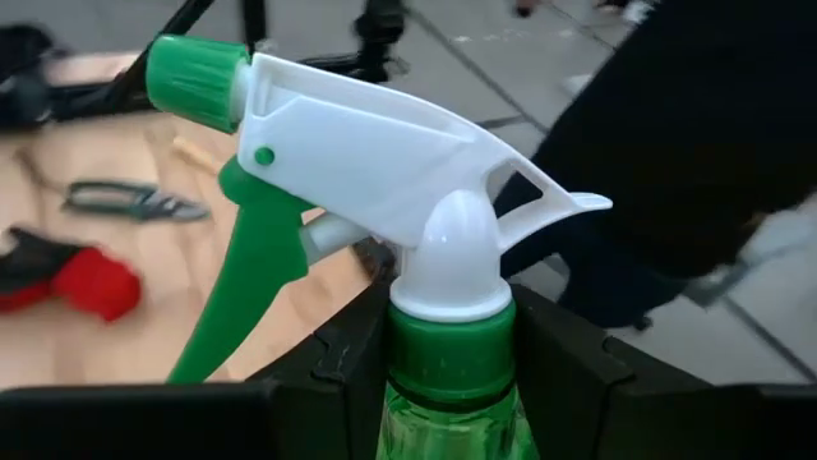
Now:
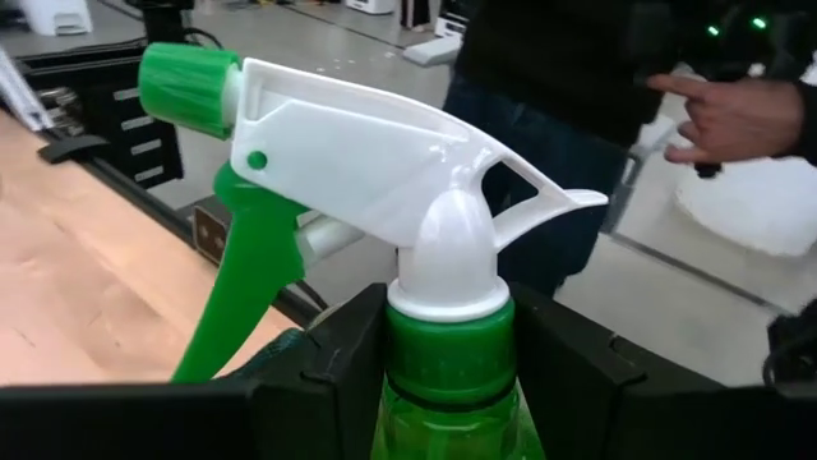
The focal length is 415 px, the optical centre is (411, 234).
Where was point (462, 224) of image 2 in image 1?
moved
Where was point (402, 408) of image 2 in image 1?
moved
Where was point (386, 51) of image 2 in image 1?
[565, 29]
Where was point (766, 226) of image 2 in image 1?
out of view
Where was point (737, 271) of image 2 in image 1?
out of view
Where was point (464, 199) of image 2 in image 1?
moved
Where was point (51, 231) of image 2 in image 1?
hidden
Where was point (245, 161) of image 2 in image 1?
moved
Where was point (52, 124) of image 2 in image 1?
hidden
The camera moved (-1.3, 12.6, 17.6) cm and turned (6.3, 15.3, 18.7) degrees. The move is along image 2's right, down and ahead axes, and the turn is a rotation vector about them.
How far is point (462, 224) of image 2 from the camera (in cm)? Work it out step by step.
Same point in image 1: it moved, so can't triangulate
Estimated depth: about 8.3 cm
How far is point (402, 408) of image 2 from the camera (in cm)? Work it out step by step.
Same point in image 1: it moved, so can't triangulate
Estimated depth: about 8.8 cm
